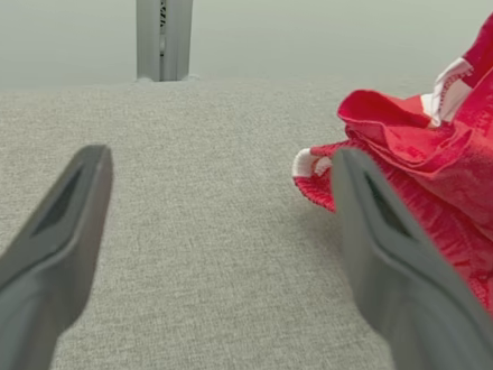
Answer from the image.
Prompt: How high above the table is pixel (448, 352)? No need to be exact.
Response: around 146 mm

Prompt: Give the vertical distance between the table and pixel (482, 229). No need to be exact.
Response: around 50 mm

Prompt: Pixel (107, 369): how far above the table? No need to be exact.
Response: around 0 mm

